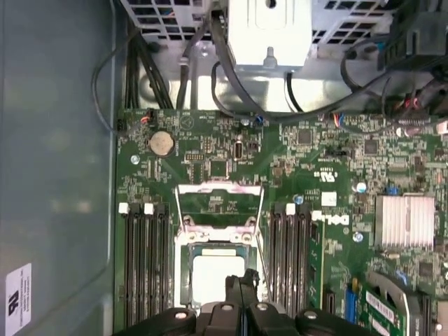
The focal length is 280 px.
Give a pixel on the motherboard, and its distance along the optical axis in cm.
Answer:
[210, 140], 24.2 cm

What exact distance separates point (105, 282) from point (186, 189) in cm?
10.3

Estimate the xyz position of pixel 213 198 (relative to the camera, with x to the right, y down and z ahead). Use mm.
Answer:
(-8, 23, 242)

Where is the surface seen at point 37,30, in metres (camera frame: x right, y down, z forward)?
(-0.097, -0.074, 0.143)

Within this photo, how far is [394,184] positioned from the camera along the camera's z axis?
0.243 m

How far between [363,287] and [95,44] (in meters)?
0.279

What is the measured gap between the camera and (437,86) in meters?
0.235

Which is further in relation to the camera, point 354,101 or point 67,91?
point 354,101

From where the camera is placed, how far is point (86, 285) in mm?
200

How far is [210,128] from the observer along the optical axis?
24.2 cm

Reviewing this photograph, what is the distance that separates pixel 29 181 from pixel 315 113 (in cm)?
20.7

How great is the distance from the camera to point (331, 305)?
23.4 centimetres

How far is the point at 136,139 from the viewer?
9.54 inches

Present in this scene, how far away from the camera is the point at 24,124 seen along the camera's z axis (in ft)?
0.441

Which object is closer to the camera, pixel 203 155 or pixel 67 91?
pixel 67 91

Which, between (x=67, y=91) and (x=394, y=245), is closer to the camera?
(x=67, y=91)

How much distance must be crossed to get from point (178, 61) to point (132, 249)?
0.175 meters

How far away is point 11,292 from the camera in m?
0.127
